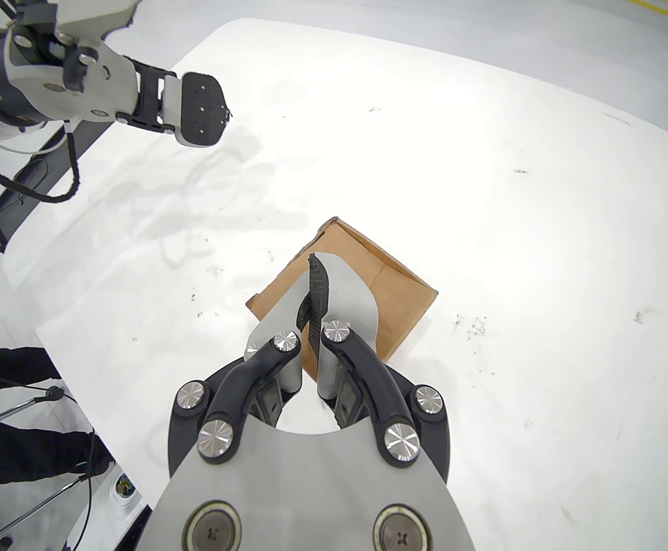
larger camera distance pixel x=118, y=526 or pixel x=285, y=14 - pixel x=285, y=14
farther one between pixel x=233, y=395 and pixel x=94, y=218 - pixel x=94, y=218
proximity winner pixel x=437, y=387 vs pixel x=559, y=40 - pixel x=437, y=387
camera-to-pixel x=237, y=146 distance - 31.7 cm
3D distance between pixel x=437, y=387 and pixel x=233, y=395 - 17.4 cm
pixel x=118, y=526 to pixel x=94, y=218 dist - 62.7 cm
